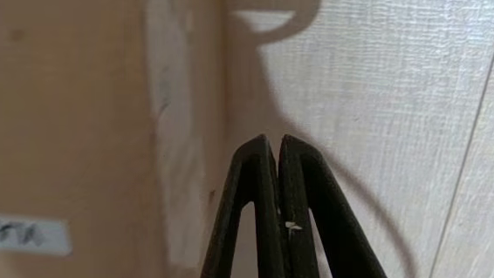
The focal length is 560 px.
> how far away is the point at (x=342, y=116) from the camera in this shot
28.5 centimetres
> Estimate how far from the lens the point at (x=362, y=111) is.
28.3 centimetres
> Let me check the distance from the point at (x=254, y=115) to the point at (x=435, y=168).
9.9 centimetres
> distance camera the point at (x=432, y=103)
27.6 centimetres
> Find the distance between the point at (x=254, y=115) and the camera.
29.0 centimetres
